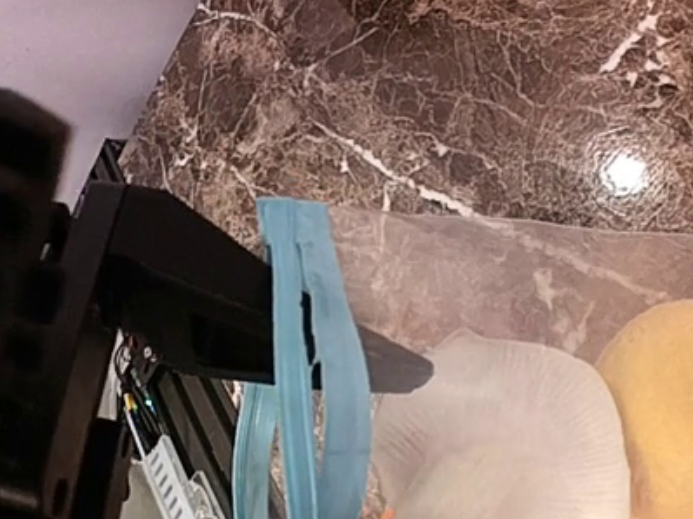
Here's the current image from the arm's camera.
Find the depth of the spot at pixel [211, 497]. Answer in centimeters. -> About 39.1 cm
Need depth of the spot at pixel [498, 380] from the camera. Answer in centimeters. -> About 16.7 cm
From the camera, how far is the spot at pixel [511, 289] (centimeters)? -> About 27.2 cm
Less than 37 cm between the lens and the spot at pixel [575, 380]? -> Yes
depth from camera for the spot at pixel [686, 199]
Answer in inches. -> About 8.7 in
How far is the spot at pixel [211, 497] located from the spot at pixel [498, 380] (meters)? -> About 0.295 m
